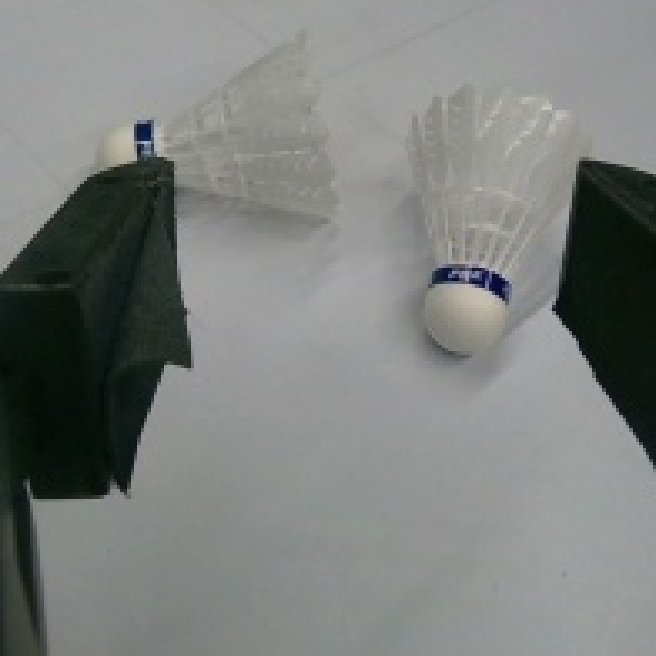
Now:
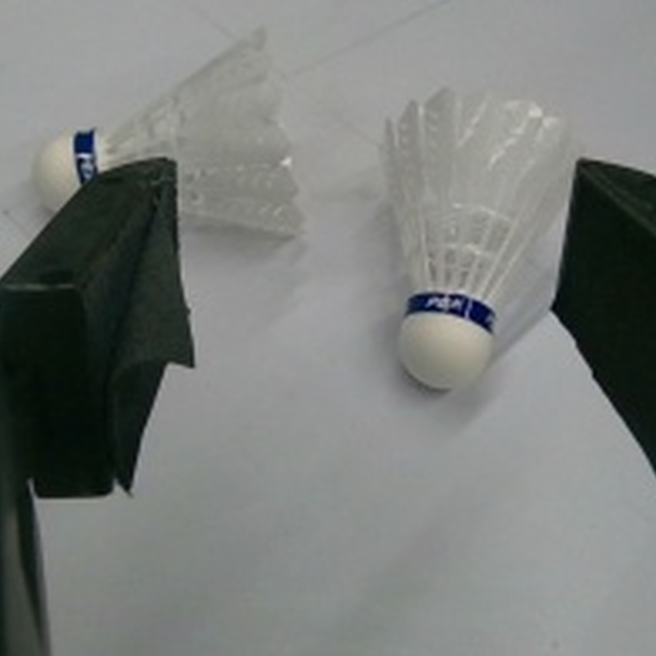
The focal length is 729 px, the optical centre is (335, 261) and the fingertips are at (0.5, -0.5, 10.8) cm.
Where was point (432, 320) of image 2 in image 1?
[454, 290]
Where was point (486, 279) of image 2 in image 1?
[503, 254]
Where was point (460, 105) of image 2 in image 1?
[480, 100]
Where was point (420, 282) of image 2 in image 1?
[442, 259]
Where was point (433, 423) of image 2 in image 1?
[454, 385]
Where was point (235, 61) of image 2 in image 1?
[280, 59]
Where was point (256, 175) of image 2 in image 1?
[297, 161]
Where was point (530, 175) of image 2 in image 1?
[543, 163]
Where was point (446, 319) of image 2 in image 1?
[467, 289]
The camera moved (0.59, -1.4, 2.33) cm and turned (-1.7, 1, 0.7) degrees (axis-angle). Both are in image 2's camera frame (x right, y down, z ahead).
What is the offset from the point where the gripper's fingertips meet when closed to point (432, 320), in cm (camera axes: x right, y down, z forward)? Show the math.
In image 1: (454, 290)
Lens distortion: small
Corrected for the turn = (454, 290) rotated by (1.7, -1, -0.7) degrees = (441, 267)
Parallax in y = 267 − 320 = -53 px
Pixels from centre = 267 − 261 = 6 px
Depth = (focal length × move down − pixels from centre × move ahead) ÷ parallax = (729 × (-1.4) − 6 × 2.33) ÷ (-53) = (-1020.6 − 13.98) ÷ (-53) = -1034.58 ÷ (-53) = 19.5 cm
Right of the camera = (x − centre x) × depth ÷ focal length = (432 − 335) × 19.5 ÷ 729 = 2.6 cm
Down from the camera = (y − centre y) × depth ÷ focal length = (320 − 261) × 19.5 ÷ 729 = 1.6 cm
Offset = (right, down, depth) − fingertips = (2.6, 1.6, 19.5) − (0.5, -0.5, 10.8) = (2.1, 2.1, 8.7) cm
Between the fingers? no
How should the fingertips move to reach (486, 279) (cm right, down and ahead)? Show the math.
In image 1: (503, 254)
Lens distortion: small
Corrected for the turn = (503, 254) rotated by (1.7, -1, -0.7) degrees = (490, 230)
Parallax in y = 230 − 279 = -49 px
Pixels from centre = 230 − 261 = -31 px
Depth = (focal length × move down − pixels from centre × move ahead) ÷ parallax = (729 × (-1.4) − (-31) × 2.33) ÷ (-49) = (-1020.6 − (-72.23)) ÷ (-49) = -948.37 ÷ (-49) = 19.4 cm
Right of the camera = (x − centre x) × depth ÷ focal length = (486 − 335) × 19.4 ÷ 729 = 4.0 cm
Down from the camera = (y − centre y) × depth ÷ focal length = (279 − 261) × 19.4 ÷ 729 = 0.5 cm
Offset = (right, down, depth) − fingertips = (4.0, 0.5, 19.4) − (0.5, -0.5, 10.8) = (3.5, 1.0, 8.6) cm
Between the fingers? no
